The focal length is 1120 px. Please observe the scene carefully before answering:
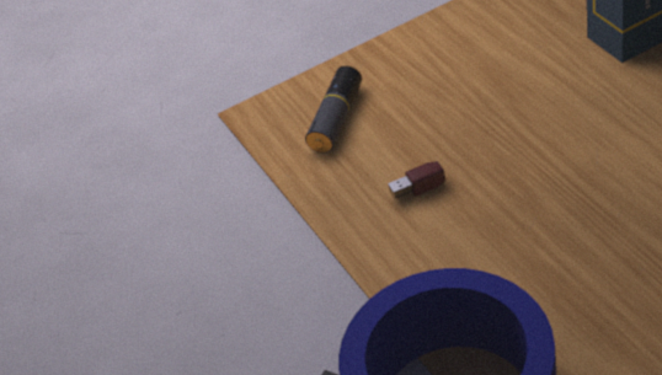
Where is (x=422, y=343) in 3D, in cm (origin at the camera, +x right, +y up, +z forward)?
(4.7, -8.0, 57.0)

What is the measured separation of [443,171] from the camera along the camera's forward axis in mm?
656

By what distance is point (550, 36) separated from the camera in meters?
0.746

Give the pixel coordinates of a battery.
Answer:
(334, 110)

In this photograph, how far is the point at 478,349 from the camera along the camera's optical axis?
22.54 inches

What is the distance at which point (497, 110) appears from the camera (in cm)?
70.2

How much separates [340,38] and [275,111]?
0.085m

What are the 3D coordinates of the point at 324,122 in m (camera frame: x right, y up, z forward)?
(-0.004, 0.040, 0.695)

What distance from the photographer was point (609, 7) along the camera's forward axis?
69.5 centimetres

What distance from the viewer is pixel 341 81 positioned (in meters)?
0.721

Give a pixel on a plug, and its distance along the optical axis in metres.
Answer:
(418, 180), 0.652 metres

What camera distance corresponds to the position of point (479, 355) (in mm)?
570

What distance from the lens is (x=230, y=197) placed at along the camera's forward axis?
692mm
